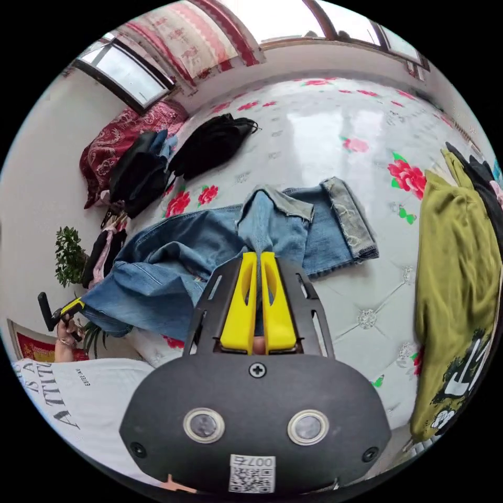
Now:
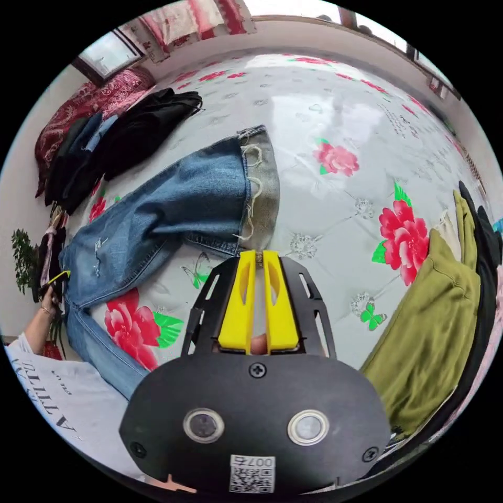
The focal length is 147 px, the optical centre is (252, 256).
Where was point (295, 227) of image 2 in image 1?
[344, 178]
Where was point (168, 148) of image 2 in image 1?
[246, 152]
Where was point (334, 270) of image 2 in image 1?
[372, 194]
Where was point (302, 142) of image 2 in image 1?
[333, 142]
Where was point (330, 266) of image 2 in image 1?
[369, 193]
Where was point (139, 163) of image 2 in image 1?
[221, 166]
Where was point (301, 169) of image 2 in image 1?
[338, 155]
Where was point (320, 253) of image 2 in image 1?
[362, 188]
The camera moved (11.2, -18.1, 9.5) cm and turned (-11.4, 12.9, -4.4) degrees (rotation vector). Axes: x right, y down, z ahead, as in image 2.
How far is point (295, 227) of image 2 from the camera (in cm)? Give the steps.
Match in image 1: (344, 178)
Lens distortion: too large to triangulate
Depth by eye ≈ 17.9 cm
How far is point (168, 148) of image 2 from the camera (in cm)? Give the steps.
Match in image 1: (246, 152)
Lens distortion: too large to triangulate
Depth by eye ≈ 25.1 cm
